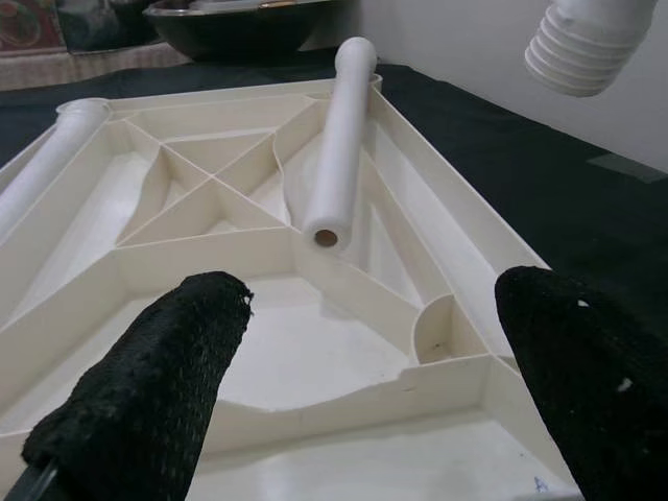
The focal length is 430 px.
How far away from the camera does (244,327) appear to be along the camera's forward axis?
4.00 inches

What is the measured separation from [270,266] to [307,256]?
23 mm

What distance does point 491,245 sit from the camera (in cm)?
21.9

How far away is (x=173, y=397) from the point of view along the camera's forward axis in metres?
0.065

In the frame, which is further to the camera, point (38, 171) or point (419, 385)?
point (38, 171)

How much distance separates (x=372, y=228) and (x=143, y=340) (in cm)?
20.2

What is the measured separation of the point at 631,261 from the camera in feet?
0.784

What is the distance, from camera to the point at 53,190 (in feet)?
0.900

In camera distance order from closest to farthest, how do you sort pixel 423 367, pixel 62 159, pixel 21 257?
pixel 423 367 → pixel 21 257 → pixel 62 159

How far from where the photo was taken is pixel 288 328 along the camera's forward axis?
0.200 m

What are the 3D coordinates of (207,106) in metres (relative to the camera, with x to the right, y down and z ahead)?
(-0.119, -0.129, 0.383)

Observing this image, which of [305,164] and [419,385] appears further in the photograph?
[305,164]

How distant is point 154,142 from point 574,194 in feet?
1.034

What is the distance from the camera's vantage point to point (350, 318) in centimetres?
20.4

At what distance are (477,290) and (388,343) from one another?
0.051m

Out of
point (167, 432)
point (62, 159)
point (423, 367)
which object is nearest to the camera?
point (167, 432)

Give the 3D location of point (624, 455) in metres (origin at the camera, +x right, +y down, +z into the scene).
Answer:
(0.041, 0.030, 0.061)

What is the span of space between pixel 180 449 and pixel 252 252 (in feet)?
0.512

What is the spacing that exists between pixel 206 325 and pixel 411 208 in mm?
209

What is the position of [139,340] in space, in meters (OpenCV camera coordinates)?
(-0.032, 0.015, 0.067)

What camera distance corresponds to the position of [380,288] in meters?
0.185

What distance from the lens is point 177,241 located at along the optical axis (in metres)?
0.205

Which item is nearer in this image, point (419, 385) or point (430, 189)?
point (419, 385)
